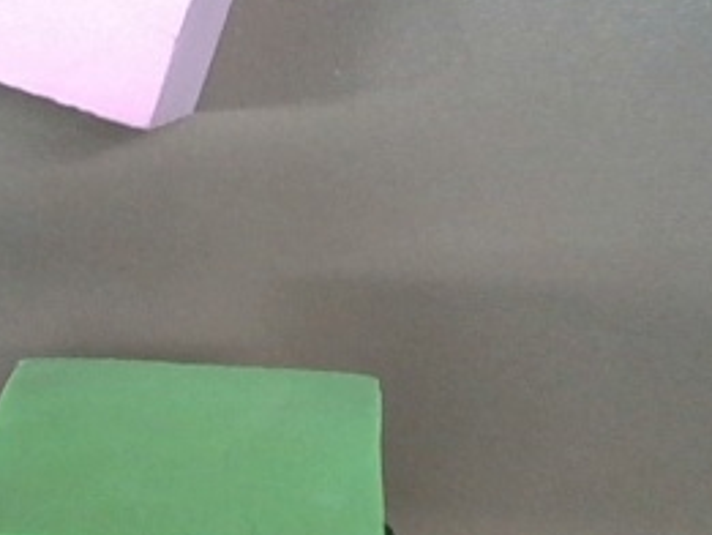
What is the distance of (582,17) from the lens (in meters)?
0.229

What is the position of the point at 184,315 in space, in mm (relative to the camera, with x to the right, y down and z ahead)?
(-40, 11, 243)

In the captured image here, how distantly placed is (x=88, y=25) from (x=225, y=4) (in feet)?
0.176

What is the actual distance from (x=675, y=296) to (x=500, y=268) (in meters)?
0.039

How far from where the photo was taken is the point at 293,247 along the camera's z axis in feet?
0.786

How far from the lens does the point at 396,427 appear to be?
0.248m

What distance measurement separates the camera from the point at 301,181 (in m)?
0.236

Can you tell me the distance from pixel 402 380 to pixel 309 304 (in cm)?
2.8

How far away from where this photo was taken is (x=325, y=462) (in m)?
0.147

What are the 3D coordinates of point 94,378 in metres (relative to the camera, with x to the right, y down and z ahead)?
(-0.042, 0.017, 0.166)

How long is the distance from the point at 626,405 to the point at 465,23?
0.305ft

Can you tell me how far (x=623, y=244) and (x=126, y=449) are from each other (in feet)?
0.440

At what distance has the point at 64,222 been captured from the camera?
238 mm

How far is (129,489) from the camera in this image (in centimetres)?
13.5

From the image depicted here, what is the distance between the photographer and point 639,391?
247 millimetres

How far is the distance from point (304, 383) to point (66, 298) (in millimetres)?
92

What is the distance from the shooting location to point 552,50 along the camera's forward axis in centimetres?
23.1

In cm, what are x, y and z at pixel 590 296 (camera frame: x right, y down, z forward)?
(5.1, 0.6, 24.2)
